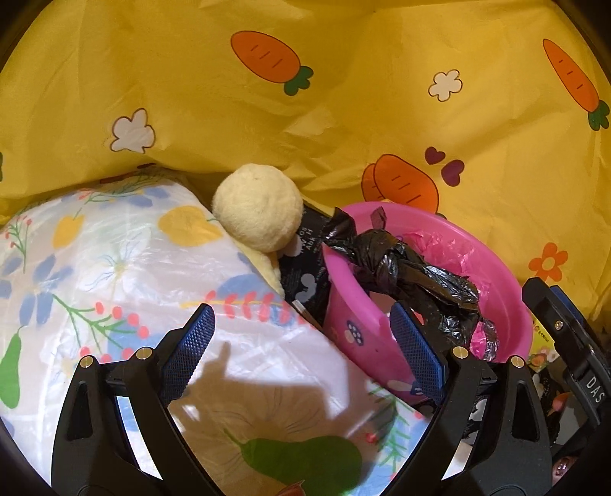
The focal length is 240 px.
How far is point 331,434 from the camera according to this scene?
0.407 feet

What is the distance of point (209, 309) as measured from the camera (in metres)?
0.108

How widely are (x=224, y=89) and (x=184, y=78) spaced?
8.3 cm

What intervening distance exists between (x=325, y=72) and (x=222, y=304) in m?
0.428

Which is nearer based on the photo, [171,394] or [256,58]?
[171,394]

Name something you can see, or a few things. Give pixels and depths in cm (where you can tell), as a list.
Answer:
- knotted black trash bag (405, 267): 14.1 cm
- pink plastic basin (355, 313)
- yellow carrot-print cloth (344, 95): 39.0 cm
- cream plush ball (258, 206): 30.9 cm

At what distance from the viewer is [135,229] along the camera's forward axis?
0.697ft

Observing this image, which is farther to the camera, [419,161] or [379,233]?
[419,161]

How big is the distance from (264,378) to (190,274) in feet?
0.389

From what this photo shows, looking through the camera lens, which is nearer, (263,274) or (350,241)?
(350,241)

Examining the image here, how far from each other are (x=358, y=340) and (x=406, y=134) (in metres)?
0.340

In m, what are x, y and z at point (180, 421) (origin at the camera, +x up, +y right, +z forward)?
(-0.121, -0.083, 0.107)

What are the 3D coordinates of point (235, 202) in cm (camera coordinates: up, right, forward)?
(5.7, -9.2, 31.0)

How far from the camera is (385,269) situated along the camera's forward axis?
0.145 metres

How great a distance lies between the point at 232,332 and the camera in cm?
17.5

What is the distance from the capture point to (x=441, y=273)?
0.434 ft

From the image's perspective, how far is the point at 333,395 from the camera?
14.9 centimetres

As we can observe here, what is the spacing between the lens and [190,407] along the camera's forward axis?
0.118 meters
